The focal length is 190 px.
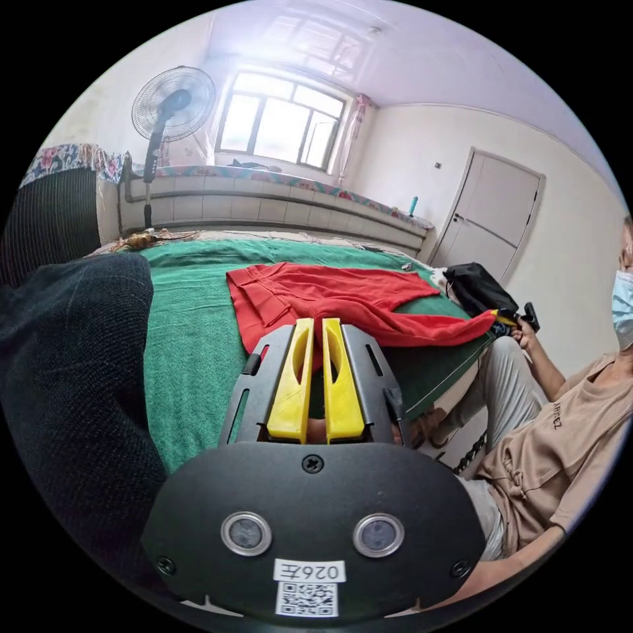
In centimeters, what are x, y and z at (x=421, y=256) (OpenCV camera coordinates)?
(163.0, -103.7, 257.1)

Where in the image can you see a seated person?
[560, 428]

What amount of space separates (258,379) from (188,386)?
212 millimetres

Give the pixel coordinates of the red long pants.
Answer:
[316,290]

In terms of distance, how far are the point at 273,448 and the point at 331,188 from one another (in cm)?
184.6

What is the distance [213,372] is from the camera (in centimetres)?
24.0

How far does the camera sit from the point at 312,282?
0.490 m

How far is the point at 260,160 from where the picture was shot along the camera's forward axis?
7.617 feet

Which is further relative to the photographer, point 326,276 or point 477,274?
point 477,274

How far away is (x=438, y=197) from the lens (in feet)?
6.731

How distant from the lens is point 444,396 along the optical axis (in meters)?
0.330

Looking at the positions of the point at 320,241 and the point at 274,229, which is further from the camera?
the point at 274,229

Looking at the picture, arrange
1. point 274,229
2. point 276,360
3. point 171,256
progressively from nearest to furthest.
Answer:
point 276,360 → point 171,256 → point 274,229

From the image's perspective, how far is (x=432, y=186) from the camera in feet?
6.779

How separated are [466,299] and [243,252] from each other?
997 millimetres

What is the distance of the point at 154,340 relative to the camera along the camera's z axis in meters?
0.245

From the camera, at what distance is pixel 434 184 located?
2033 millimetres

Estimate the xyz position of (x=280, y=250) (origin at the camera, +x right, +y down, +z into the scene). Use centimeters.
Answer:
(-14.5, -27.2, 66.1)

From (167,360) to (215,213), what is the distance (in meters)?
1.392
